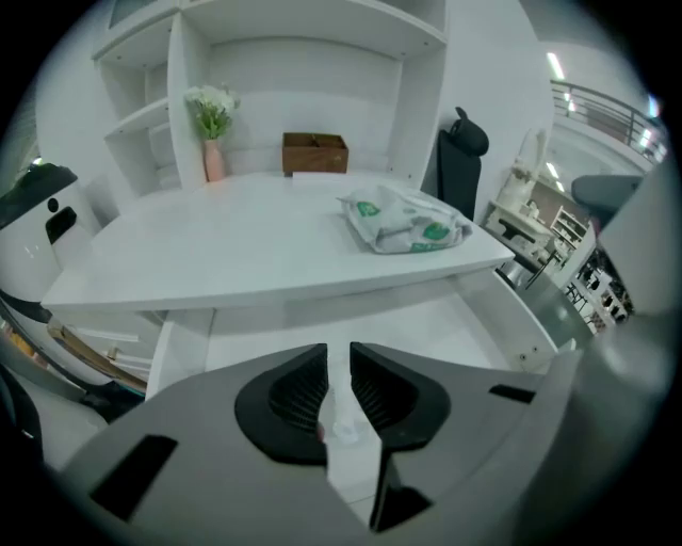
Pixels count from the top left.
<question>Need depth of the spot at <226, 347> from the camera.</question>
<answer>around 187 mm</answer>
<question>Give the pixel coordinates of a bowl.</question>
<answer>I can't find the bowl in this picture.</answer>
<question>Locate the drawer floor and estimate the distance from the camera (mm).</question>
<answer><426, 330>, 245 mm</answer>
